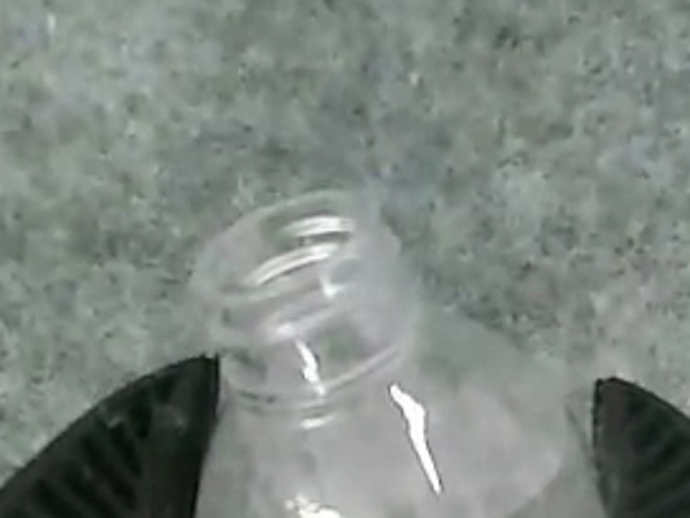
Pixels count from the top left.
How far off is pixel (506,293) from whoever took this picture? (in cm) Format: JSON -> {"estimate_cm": 15.1}
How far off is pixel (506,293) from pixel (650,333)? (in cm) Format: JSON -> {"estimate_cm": 2.2}
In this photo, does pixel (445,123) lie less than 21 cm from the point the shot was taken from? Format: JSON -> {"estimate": true}
